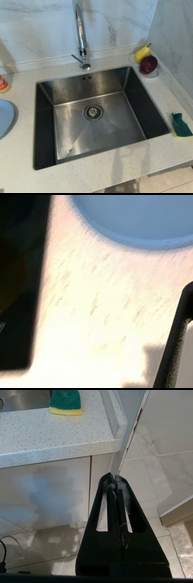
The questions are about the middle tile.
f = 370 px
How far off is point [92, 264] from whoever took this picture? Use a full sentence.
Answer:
The depth of point [92, 264] is 38.3 cm.
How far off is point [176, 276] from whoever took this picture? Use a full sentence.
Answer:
The depth of point [176, 276] is 35.4 cm.
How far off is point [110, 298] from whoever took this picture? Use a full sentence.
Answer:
The depth of point [110, 298] is 36.0 cm.
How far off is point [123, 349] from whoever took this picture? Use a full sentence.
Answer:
The depth of point [123, 349] is 33.2 cm.
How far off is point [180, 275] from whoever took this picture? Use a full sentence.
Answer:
The depth of point [180, 275] is 35.4 cm.
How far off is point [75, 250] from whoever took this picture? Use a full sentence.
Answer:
The depth of point [75, 250] is 39.6 cm.
